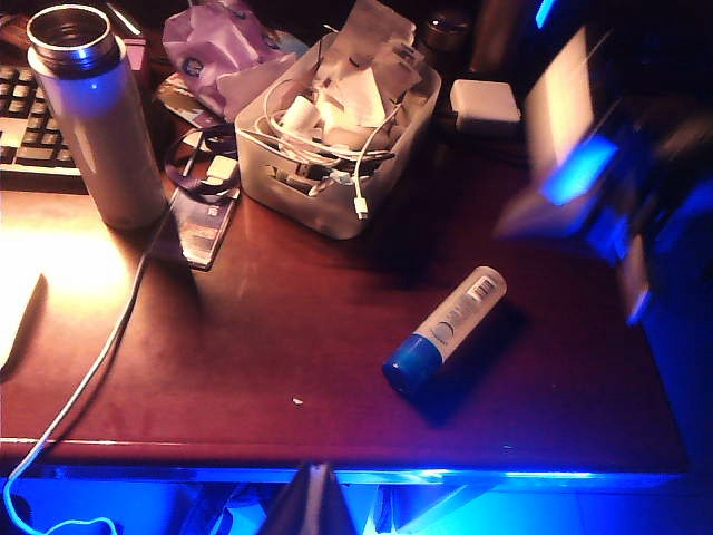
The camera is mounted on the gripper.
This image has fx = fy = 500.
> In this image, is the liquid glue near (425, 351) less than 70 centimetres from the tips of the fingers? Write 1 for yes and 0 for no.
1
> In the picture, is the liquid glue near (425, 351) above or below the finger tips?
above
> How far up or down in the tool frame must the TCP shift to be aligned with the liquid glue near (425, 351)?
down by 19.4 centimetres
